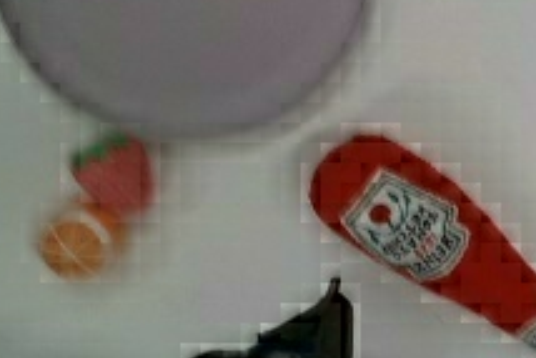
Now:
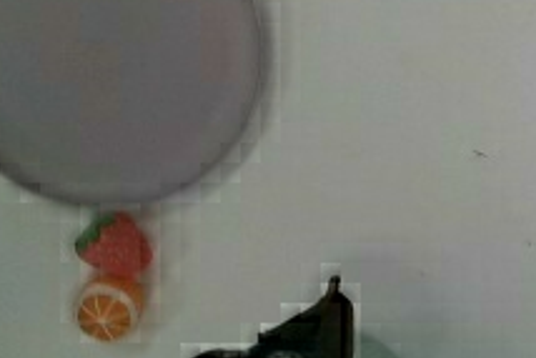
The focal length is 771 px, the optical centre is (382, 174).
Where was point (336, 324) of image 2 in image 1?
on the gripper
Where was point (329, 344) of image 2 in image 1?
on the gripper
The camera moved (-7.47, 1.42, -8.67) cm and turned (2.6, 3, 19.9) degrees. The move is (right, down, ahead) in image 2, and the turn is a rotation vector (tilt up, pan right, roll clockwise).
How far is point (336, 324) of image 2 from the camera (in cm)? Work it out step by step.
Match in image 1: it moves with the camera, so can't triangulate
Depth ~ 13.8 cm
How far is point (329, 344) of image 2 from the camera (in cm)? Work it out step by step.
Match in image 1: it moves with the camera, so can't triangulate
Depth ~ 13.0 cm
